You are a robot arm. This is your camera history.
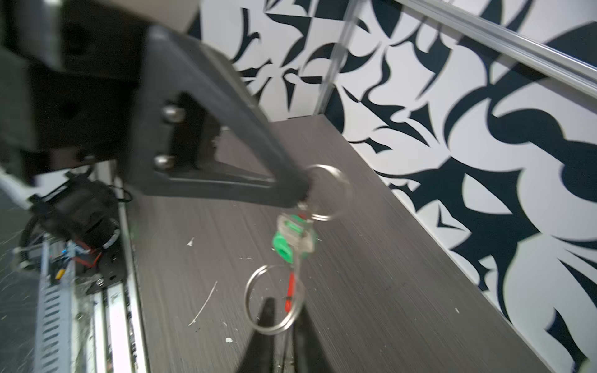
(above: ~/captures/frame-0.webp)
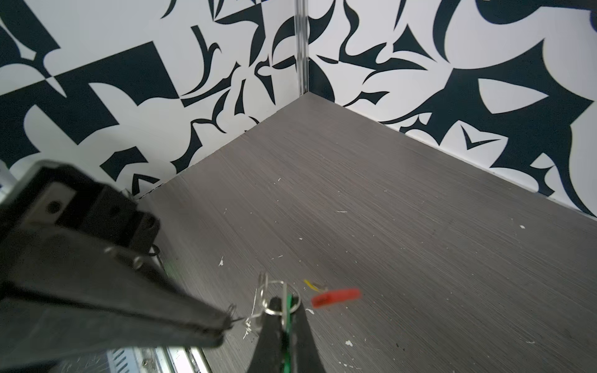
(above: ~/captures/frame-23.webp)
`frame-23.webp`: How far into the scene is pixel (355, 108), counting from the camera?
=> 75.4 cm or so.
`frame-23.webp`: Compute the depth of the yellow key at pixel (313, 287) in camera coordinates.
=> Looks like 39.1 cm.
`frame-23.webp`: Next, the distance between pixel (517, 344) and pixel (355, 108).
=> Around 66.6 cm.
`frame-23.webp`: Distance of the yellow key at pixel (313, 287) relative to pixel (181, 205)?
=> Somewhere around 39.2 cm.
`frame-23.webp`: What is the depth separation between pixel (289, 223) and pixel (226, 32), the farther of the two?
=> Approximately 10.5 cm.
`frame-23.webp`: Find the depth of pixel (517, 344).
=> Close to 32.1 cm.
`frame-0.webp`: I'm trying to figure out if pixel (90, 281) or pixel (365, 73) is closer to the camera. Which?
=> Looks like pixel (90, 281).
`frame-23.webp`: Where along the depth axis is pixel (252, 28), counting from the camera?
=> Its depth is about 63.6 cm.
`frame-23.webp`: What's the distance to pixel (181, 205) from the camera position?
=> Around 55.8 cm.
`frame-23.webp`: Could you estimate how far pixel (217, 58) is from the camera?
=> It's about 61.5 cm away.
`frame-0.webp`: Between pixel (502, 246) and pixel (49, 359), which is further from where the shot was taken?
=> That's pixel (502, 246).
